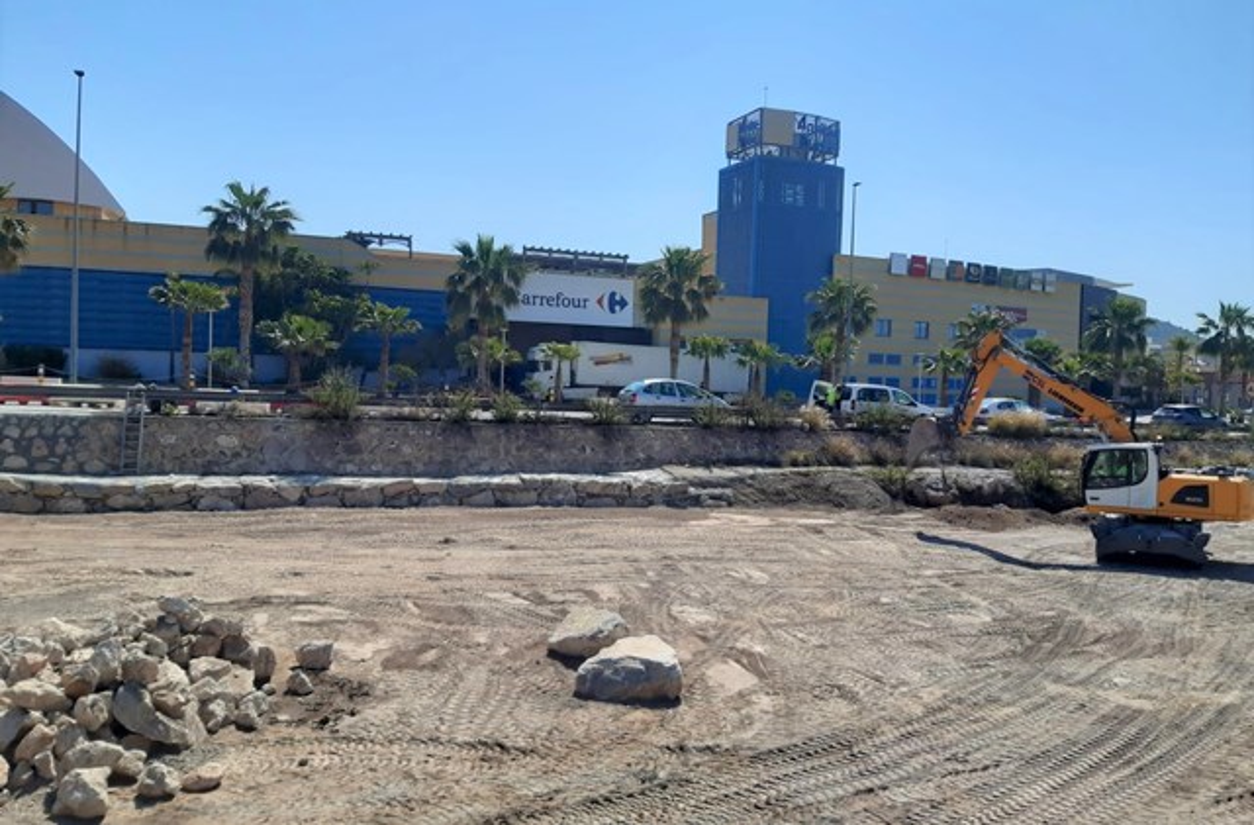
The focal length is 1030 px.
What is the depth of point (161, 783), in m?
6.949
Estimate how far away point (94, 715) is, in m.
7.434
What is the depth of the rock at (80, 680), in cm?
771.9
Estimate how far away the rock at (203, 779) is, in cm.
717.6
